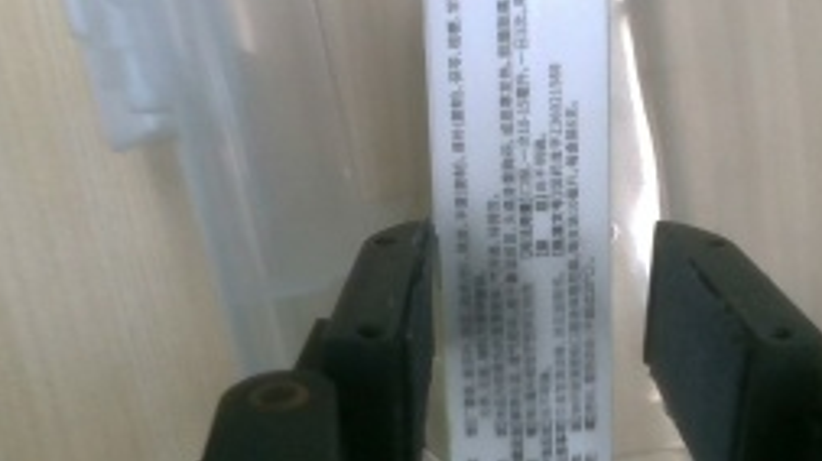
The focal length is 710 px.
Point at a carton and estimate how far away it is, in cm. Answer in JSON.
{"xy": [521, 86], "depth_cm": 8.9}
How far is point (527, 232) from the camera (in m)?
0.09
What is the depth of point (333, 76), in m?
0.20
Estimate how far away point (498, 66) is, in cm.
8.8
